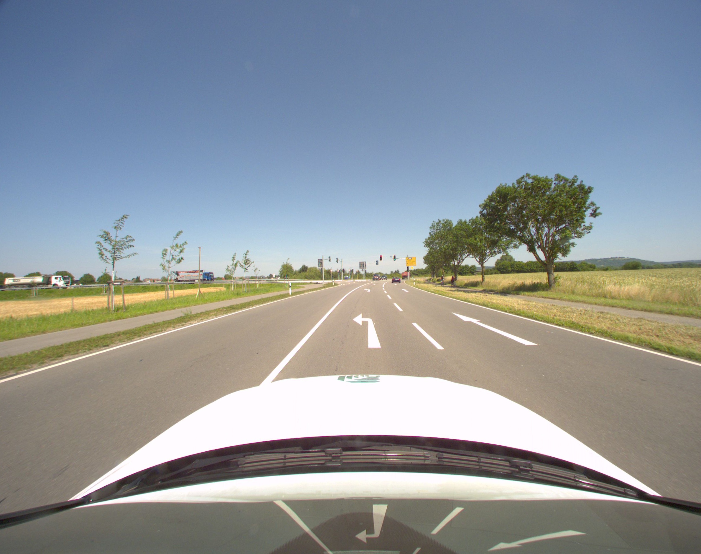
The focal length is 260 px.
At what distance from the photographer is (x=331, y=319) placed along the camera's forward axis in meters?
9.36

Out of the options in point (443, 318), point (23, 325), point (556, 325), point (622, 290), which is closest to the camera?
point (556, 325)

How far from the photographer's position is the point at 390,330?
7269mm

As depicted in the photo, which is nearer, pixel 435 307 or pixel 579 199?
pixel 435 307

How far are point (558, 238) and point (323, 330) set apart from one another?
22495 millimetres

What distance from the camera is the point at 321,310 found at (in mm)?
11522

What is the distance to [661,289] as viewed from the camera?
14.1 metres

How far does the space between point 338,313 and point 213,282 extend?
6469cm

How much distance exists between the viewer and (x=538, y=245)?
21998 millimetres

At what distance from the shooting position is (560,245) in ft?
63.8

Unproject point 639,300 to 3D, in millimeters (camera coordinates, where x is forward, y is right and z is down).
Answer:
(13488, 14617, 1299)

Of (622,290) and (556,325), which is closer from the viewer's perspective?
(556,325)

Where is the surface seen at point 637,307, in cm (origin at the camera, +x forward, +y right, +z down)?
(1184, 1273, 145)

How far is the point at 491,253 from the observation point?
32023 millimetres

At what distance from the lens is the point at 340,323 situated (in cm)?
852

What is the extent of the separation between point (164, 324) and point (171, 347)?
4.09 metres

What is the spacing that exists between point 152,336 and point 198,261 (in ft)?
57.6

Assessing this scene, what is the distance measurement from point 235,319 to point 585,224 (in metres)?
23.1

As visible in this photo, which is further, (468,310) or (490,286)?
(490,286)

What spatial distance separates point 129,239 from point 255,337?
1419 centimetres

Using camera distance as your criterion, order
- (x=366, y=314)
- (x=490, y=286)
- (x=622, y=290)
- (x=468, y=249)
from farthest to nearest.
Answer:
(x=468, y=249), (x=490, y=286), (x=622, y=290), (x=366, y=314)

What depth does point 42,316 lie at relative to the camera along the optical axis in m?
14.3

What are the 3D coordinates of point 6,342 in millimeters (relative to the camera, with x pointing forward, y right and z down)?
(8172, -10858, 2052)
